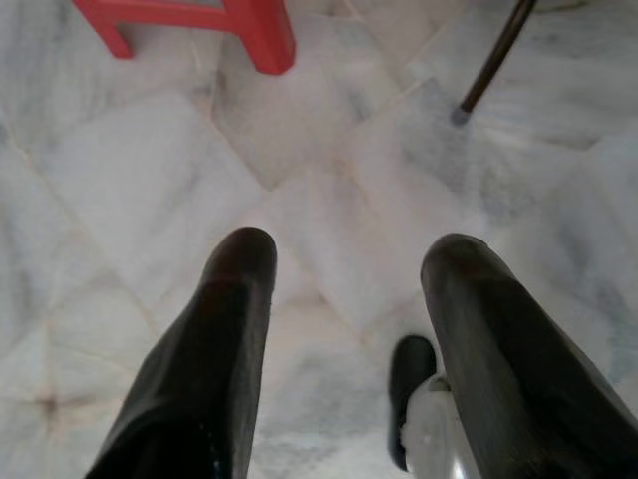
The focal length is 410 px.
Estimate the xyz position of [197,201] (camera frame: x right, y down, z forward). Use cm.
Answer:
(-21.3, -6.6, 68.4)

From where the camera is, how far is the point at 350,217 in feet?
2.173

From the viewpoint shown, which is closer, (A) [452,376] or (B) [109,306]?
(A) [452,376]

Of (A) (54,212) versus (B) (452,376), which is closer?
(B) (452,376)

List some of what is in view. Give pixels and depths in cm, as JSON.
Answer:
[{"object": "floor", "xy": [150, 180], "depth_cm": 69.6}]

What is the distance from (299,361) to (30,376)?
46.5 centimetres

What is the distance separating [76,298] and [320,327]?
424mm

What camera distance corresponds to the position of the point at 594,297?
627mm

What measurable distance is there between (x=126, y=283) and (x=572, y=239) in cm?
73.6

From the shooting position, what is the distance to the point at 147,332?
67.0cm

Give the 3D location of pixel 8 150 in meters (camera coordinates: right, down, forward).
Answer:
(-0.577, -0.165, 0.731)

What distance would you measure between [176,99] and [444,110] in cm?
46.1

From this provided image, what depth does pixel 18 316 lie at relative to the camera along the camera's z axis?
69.5cm

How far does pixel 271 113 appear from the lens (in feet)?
2.261

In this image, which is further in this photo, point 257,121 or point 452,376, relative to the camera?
point 257,121

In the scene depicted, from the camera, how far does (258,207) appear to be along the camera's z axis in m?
0.675

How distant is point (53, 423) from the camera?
0.671m

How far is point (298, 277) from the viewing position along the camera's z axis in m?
0.658
